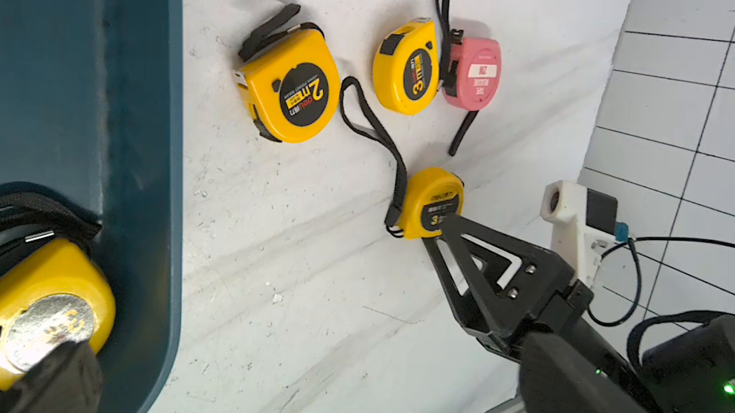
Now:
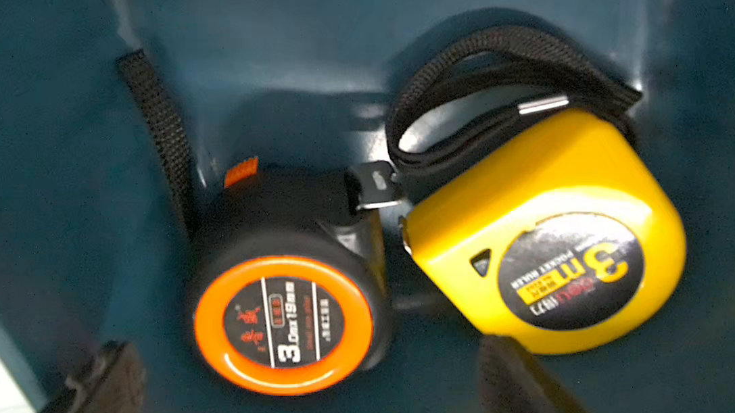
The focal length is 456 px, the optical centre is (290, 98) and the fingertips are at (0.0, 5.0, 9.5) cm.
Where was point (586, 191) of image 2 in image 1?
[62, 281]
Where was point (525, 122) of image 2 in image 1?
[30, 247]
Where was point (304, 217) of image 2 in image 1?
out of view
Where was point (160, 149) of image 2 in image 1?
out of view
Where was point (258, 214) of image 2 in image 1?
out of view
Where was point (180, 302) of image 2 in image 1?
out of view
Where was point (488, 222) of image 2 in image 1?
[0, 309]
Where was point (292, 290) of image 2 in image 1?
out of view
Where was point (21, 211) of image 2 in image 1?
out of view
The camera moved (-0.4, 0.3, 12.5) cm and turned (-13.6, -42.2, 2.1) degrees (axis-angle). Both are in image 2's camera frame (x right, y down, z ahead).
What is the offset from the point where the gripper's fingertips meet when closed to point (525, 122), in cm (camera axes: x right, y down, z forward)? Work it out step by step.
In image 1: (30, 247)
Lens distortion: small
With the camera's turn undone = (30, 247) rotated by (13.6, 42.2, -2.1) degrees = (398, 122)
Shift in x = 398 - 525 = -127 px
Pixels from centre = 398 - 290 = 108 px
Depth = (focal length * move right - pixels from centre * move ahead) / shift = (456 * (-0.4) - 108 * 12.5) / (-127) = (-182.4 - 1350) / (-127) = -1532.4 / (-127) = 12.1 cm
Right of the camera = (x - centre x) * depth / focal length = (525 - 290) * 12.1 / 456 = 6.2 cm
Down from the camera = (y - centre y) * depth / focal length = (122 - 98) * 12.1 / 456 = 0.6 cm
Offset = (right, down, depth) - fingertips = (6.2, 0.6, 12.1) - (0.0, 5.0, 9.5) = (6.2, -4.4, 2.6) cm
Between the fingers? no
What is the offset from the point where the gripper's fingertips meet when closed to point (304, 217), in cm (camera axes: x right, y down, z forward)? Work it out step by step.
In image 1: out of view, so can't triangulate
Estimated depth ~ 11.5 cm
Right of the camera ~ 0.4 cm
Down from the camera ~ 2.8 cm
Offset = (right, down, depth) - fingertips = (0.4, 2.8, 11.5) - (0.0, 5.0, 9.5) = (0.4, -2.2, 2.0) cm
Between the fingers? no
